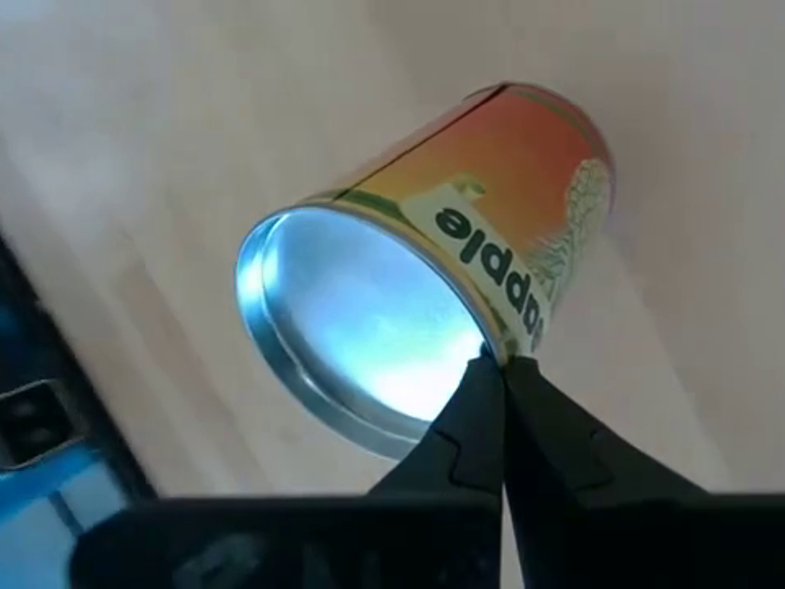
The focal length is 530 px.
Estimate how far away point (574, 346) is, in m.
0.24
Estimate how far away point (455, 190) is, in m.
0.11
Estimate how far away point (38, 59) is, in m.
0.30
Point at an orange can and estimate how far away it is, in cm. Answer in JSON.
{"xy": [403, 272], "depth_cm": 11.6}
